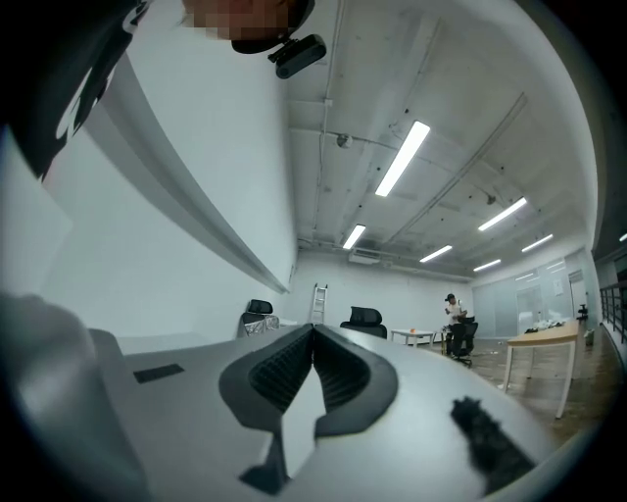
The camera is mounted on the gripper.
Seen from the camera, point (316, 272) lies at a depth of 5.08 m.
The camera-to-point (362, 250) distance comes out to 4.76 m.
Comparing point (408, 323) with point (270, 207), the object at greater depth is point (408, 323).
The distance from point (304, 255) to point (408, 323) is 4.47 m.
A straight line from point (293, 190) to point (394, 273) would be 4.63 m long.
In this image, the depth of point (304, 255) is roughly 5.28 m.
